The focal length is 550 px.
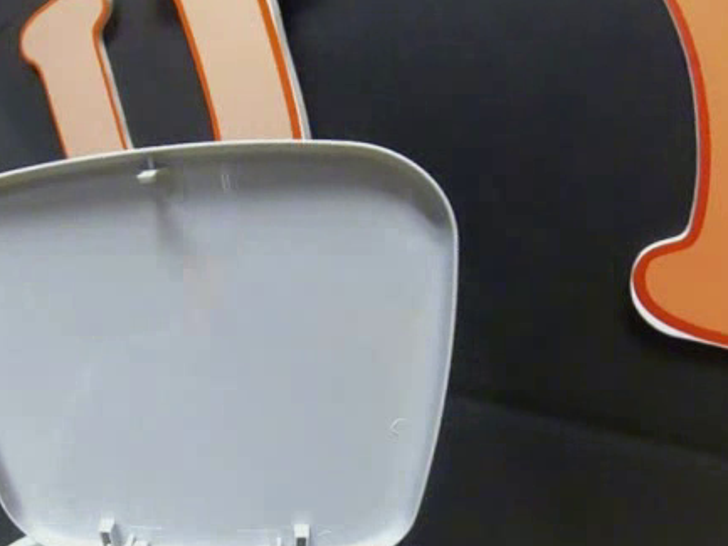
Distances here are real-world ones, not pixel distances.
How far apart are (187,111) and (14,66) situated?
4.23 inches

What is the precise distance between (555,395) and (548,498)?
0.09 meters

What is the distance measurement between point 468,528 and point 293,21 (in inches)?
14.45

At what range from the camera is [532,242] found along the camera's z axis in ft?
0.90

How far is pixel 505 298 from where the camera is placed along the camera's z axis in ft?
0.94

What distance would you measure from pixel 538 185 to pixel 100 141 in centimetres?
22.7

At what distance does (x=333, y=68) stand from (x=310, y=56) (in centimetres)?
1.5

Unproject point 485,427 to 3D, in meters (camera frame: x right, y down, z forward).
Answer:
(0.078, 0.100, 0.313)

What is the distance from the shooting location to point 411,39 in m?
0.24

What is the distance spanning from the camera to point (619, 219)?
0.845 ft

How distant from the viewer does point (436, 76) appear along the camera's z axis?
24.4cm

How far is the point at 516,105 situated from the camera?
0.24m

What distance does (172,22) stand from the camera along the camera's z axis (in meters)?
0.28

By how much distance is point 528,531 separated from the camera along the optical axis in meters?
0.33

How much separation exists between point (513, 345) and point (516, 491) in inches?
4.70

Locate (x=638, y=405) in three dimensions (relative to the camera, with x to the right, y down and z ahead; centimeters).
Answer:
(17.5, 7.4, 29.4)

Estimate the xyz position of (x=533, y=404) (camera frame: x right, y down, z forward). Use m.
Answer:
(0.105, 0.079, 0.303)

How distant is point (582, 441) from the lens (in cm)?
31.2
